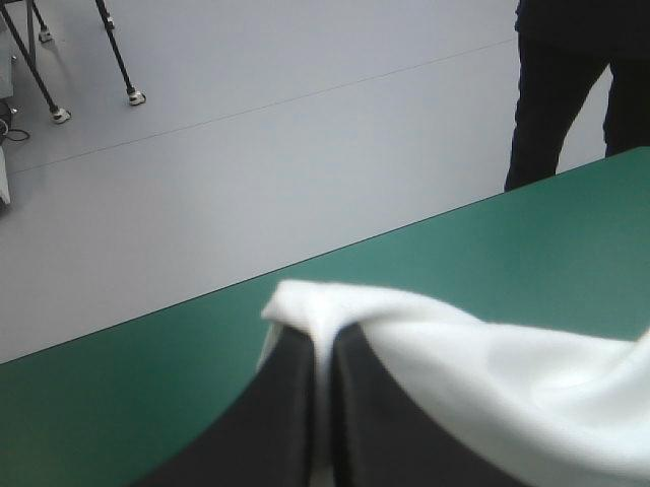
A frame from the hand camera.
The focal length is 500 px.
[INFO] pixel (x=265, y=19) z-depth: 9 ft
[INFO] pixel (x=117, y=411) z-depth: 2 ft
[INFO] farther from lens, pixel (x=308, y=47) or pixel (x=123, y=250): pixel (x=308, y=47)
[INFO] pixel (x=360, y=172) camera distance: 6 ft
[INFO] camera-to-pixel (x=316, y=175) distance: 6 ft
